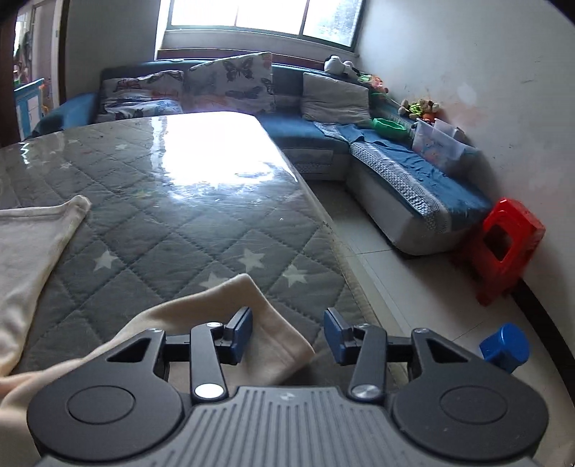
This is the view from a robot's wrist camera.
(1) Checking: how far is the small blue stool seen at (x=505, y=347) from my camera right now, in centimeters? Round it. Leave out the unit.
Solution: 80
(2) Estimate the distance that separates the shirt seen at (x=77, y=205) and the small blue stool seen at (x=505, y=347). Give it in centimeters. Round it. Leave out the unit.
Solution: 138
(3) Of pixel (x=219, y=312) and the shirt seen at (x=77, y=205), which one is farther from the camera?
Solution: shirt seen at (x=77, y=205)
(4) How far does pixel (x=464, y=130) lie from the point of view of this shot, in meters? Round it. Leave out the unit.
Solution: 1.48
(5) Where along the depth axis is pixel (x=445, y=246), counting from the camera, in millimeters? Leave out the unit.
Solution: 1352
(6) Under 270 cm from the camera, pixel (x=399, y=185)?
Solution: Yes
